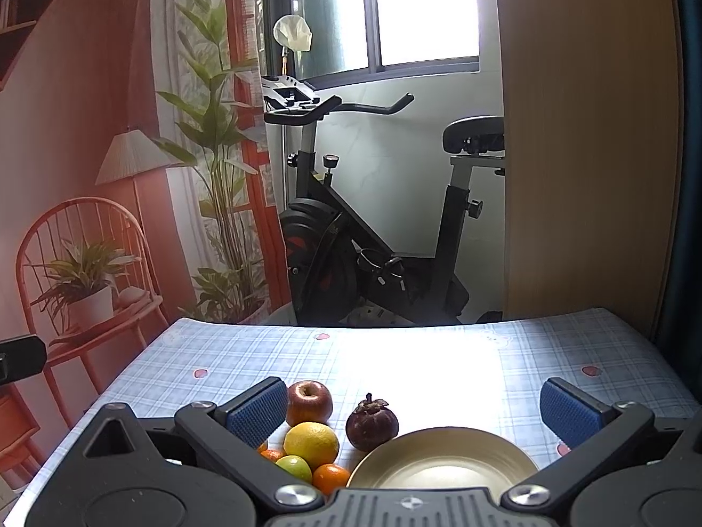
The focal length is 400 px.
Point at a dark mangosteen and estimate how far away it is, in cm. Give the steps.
Position in the image: (371, 426)
Opposite edges: (357, 405), (382, 444)
Apparent size = √((382 - 357)² + (444 - 405)²) = 46 px
Real size ≈ 5.0 cm
Depth = focal length × real size / apparent size = 400 × 5.0 / 46 = 43.5 cm
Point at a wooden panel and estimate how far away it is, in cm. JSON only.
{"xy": [585, 144], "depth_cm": 59.1}
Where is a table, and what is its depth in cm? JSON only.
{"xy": [430, 357], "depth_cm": 60.4}
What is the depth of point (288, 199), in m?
1.480
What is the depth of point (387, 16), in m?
1.425
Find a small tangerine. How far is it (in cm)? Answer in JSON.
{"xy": [330, 477], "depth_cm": 36.7}
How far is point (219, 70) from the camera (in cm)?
100.3
